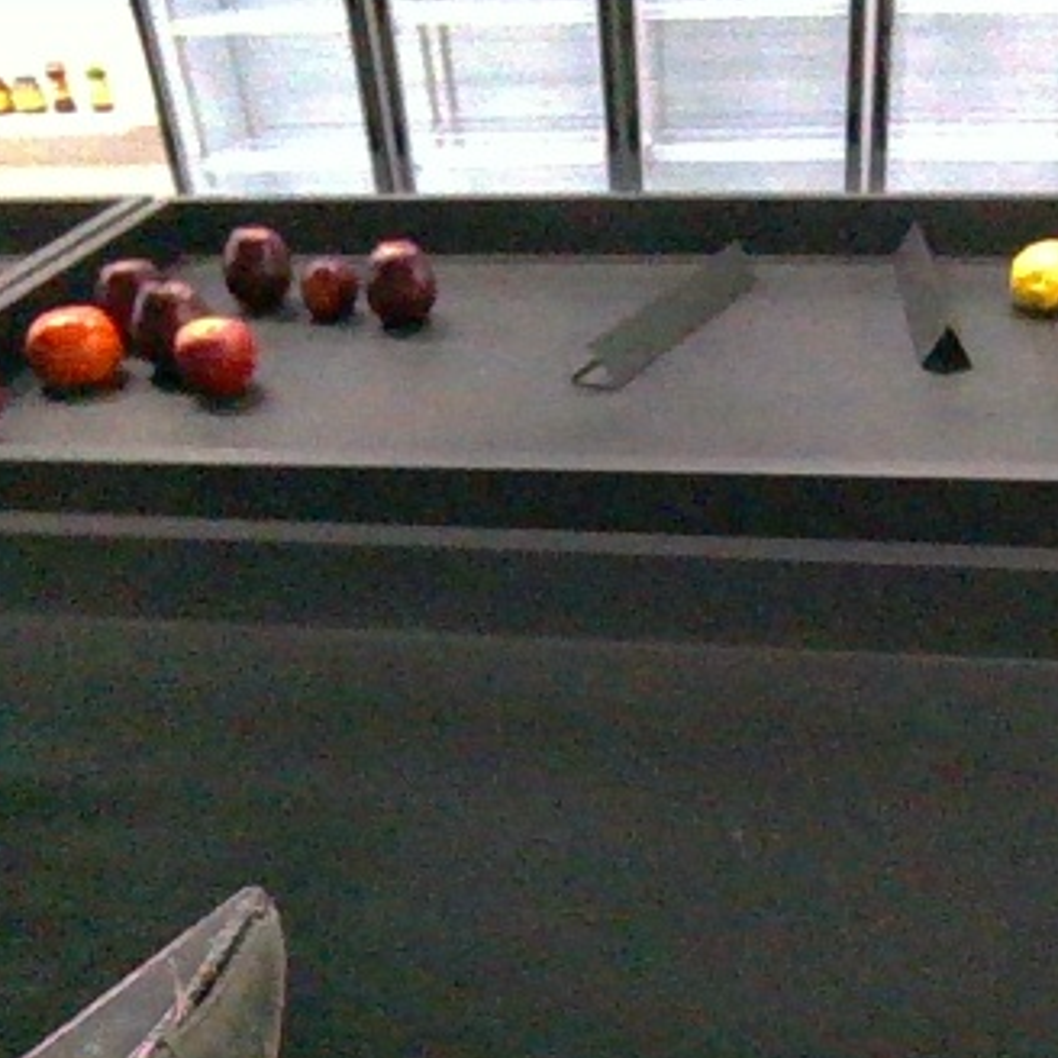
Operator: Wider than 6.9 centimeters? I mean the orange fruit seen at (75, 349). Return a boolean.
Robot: true
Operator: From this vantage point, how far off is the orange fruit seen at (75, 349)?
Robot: approximately 125.0 centimeters
